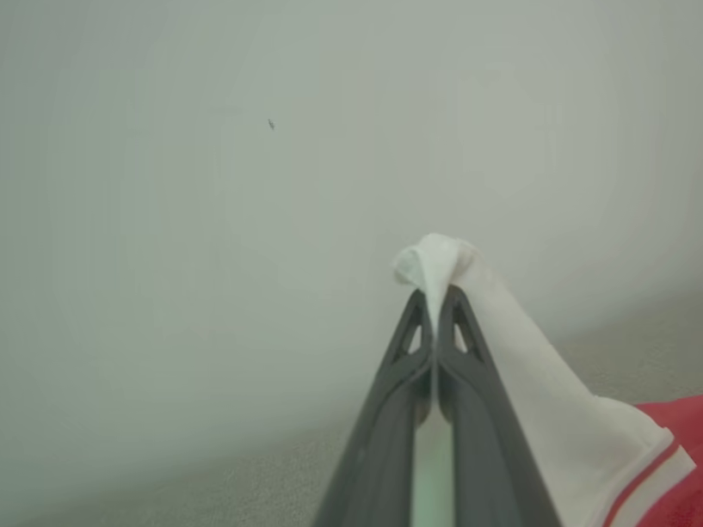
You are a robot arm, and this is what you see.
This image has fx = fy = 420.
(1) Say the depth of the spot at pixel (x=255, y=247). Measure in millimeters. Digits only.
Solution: 463
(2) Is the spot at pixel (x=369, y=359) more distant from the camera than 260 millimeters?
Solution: yes
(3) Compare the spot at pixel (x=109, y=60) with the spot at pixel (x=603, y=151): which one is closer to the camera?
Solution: spot at pixel (x=109, y=60)
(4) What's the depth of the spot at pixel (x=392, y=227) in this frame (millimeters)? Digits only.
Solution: 479
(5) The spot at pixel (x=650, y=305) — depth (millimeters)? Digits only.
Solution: 568
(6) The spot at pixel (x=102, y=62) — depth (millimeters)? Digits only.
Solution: 404
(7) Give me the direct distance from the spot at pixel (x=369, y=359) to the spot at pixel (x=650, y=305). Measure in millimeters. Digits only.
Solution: 442
